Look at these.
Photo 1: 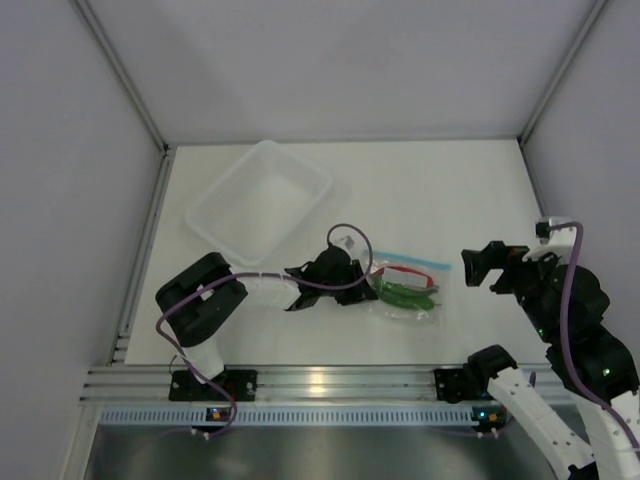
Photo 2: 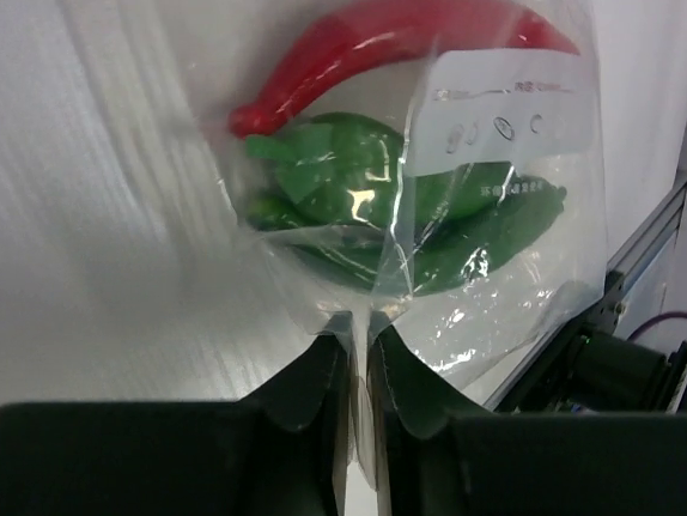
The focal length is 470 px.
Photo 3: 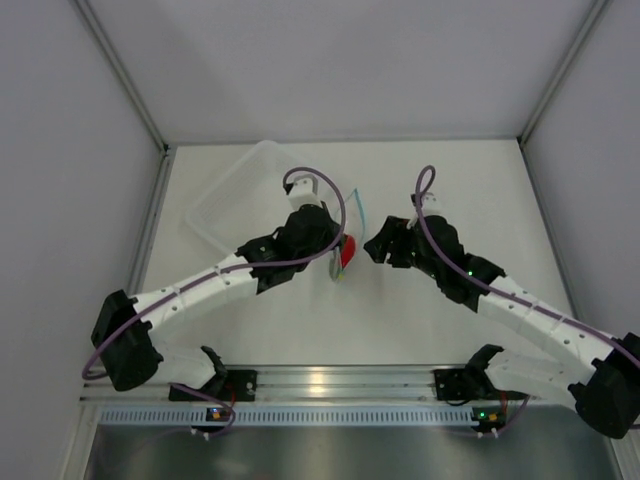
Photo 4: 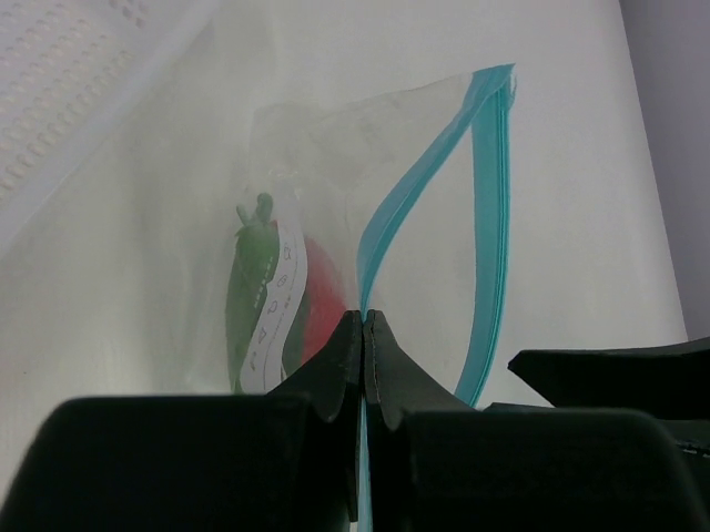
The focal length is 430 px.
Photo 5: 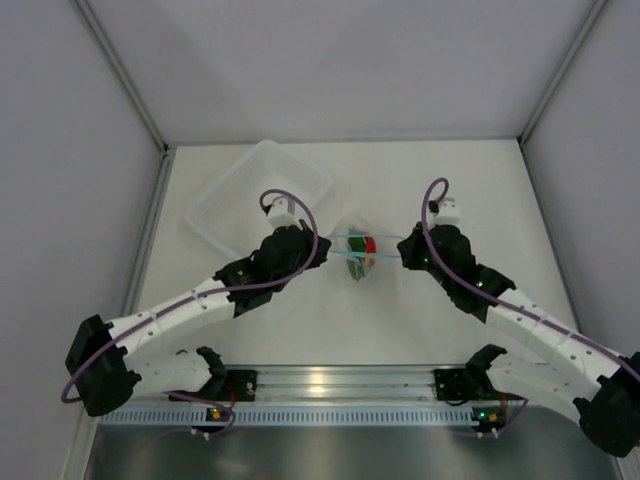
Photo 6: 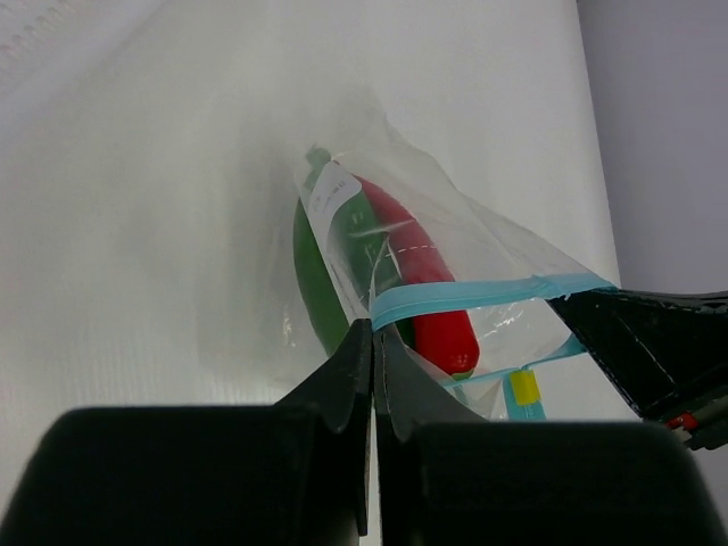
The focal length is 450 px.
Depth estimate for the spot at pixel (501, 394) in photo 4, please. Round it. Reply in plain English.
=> Seen from the camera, the spot at pixel (501, 394) in photo 4 lies at a depth of 42 cm.
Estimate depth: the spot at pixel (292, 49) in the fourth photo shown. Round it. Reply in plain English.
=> From the lens, the spot at pixel (292, 49) in the fourth photo shown is about 38 cm away.
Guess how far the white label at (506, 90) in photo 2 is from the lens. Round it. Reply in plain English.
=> The depth of the white label at (506, 90) in photo 2 is 15 cm.
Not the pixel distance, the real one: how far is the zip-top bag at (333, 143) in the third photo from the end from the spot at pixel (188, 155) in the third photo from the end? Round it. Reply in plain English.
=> The actual distance between the zip-top bag at (333, 143) in the third photo from the end and the spot at pixel (188, 155) in the third photo from the end is close to 12 cm.
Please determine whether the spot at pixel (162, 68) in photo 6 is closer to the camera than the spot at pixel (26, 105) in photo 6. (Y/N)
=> N
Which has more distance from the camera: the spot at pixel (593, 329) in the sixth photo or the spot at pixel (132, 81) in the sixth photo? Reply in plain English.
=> Seen from the camera, of the spot at pixel (132, 81) in the sixth photo and the spot at pixel (593, 329) in the sixth photo the further one is the spot at pixel (132, 81) in the sixth photo.
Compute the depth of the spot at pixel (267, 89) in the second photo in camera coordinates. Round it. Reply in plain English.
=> The spot at pixel (267, 89) in the second photo lies at roughly 12 cm from the camera.
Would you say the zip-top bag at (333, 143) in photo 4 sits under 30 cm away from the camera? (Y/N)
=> N
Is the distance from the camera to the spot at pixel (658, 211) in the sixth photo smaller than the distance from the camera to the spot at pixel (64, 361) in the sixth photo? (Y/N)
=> N
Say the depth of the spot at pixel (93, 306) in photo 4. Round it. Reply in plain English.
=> From the look of it, the spot at pixel (93, 306) in photo 4 is 29 cm from the camera.
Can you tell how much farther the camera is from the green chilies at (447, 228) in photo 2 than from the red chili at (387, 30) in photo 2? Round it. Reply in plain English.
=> Behind the red chili at (387, 30) in photo 2, at a greater camera distance, sits the green chilies at (447, 228) in photo 2, by 3 cm.
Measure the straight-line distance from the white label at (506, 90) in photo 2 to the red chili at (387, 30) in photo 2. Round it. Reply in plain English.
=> Measured in 3D, the distance from the white label at (506, 90) in photo 2 to the red chili at (387, 30) in photo 2 is 4 cm.
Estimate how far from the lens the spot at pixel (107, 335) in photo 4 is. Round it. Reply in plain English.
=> The camera sees the spot at pixel (107, 335) in photo 4 at a depth of 29 cm.
